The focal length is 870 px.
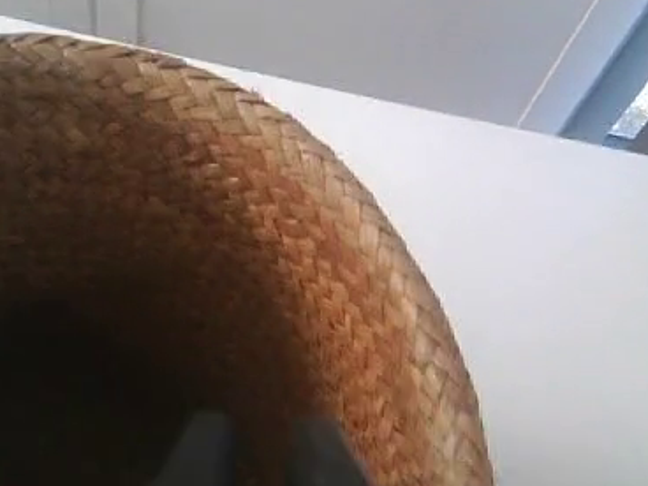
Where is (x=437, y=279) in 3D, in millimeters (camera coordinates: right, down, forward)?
(68, 22, 532)

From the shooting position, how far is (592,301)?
21.37 inches

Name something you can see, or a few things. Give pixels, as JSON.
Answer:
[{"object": "basket", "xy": [280, 219]}]

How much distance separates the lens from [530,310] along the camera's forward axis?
1.741 ft

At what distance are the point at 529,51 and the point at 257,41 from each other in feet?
0.957

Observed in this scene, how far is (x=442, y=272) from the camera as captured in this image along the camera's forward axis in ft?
1.752

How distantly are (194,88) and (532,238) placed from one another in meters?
0.342

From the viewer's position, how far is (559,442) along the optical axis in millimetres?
488

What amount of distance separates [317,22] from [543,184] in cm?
34.4

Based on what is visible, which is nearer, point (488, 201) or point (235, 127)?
point (235, 127)

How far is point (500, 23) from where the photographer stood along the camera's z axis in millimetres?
892

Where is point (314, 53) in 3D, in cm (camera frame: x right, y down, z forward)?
(-1.0, -18.9, 87.3)

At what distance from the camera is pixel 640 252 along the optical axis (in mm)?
569

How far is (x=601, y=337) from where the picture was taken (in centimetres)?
53.0

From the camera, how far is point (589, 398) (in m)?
0.506

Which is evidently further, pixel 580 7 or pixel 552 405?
pixel 580 7

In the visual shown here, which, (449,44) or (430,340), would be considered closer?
(430,340)

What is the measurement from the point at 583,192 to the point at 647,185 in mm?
47
